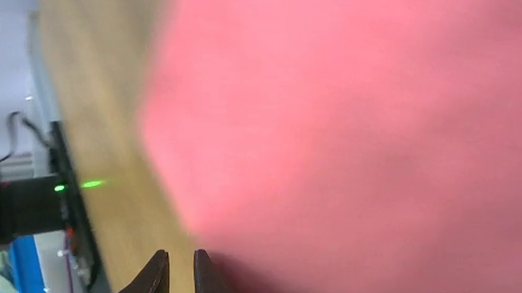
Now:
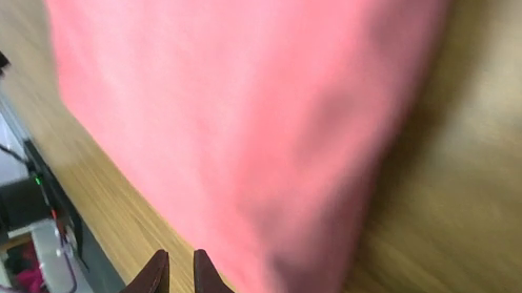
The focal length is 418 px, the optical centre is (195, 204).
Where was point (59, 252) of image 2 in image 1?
[61, 253]
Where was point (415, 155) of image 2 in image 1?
out of view
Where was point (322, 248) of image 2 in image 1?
out of view
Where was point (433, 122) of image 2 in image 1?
out of view
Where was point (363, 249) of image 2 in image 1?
out of view
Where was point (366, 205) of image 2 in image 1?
out of view
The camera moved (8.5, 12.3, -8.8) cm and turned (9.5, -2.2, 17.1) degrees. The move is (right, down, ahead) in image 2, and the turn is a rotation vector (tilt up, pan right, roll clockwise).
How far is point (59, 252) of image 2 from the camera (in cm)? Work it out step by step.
Match in image 1: (61, 253)
Lens distortion: small
Without the rotation = (61, 253) rotated by (-9.5, 2.2, -17.1) degrees = (104, 360)
Shift in y = 360 - 252 = 108 px
Pixels from centre = 360 - 204 = 156 px
Depth = (focal length * move down - pixels from centre * move ahead) / shift = (418 * 12.3 - 156 * (-8.8)) / 108 = (5141.4 - (-1372.8)) / 108 = 6514.2 / 108 = 60.3 cm
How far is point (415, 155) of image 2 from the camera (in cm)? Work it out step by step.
Match in image 1: out of view, so can't triangulate
Depth: about 10.0 cm
